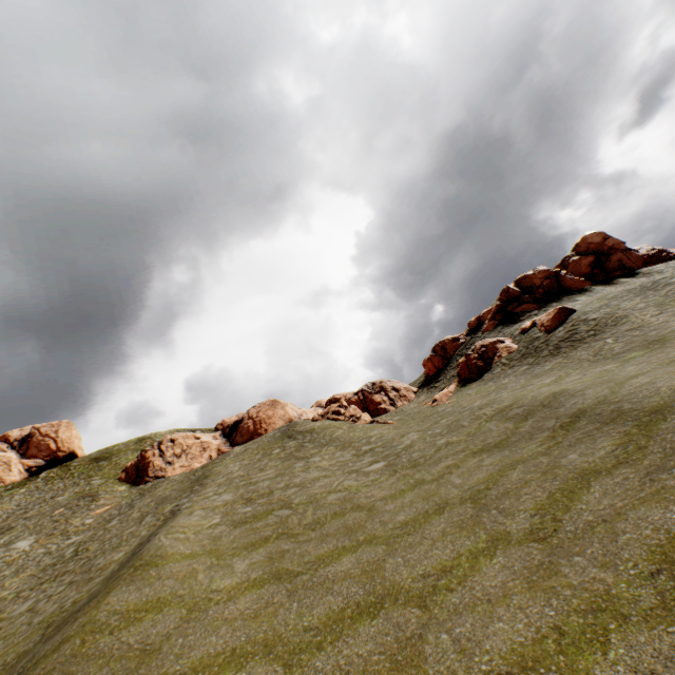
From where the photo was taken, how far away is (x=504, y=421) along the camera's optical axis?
54.7 ft

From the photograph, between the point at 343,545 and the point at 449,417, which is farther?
the point at 449,417

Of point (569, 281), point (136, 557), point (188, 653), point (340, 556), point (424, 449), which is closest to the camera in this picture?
point (188, 653)

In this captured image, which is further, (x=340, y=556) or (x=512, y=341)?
(x=512, y=341)

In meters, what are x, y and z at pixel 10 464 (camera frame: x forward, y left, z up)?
(58.22, 56.49, -21.92)

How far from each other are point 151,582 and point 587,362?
23.6 m

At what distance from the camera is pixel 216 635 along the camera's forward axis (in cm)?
855

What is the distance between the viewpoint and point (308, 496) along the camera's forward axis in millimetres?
17609

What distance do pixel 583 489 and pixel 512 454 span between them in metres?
4.58

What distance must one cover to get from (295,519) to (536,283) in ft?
119

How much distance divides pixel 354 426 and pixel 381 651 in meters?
25.5

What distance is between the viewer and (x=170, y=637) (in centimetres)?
898

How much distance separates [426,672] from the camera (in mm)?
5699

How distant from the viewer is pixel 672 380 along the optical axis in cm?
1052

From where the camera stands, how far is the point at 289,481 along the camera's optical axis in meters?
21.2

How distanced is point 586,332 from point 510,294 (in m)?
16.7

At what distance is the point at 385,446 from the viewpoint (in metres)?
23.3

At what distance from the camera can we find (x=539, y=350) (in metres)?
26.7

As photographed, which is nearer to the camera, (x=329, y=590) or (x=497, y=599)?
(x=497, y=599)

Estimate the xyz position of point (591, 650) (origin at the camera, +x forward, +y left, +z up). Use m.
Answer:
(4.85, -3.64, -4.49)

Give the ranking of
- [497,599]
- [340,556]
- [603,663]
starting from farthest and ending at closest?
[340,556]
[497,599]
[603,663]

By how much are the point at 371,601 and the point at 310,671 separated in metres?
1.95

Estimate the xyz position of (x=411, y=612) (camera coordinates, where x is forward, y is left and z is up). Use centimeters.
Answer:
(721, -159, -587)
